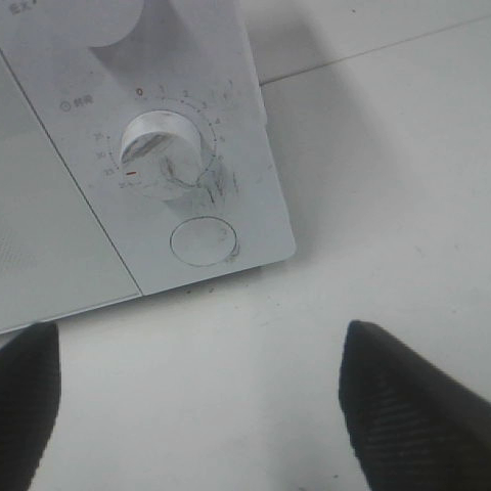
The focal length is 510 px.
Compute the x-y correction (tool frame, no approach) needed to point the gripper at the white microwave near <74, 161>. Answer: Left 56 mm / up 15 mm.
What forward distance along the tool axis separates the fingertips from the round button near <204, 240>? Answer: 148 mm.
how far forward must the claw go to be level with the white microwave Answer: 132 mm.
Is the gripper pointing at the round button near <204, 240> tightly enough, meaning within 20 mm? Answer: No.
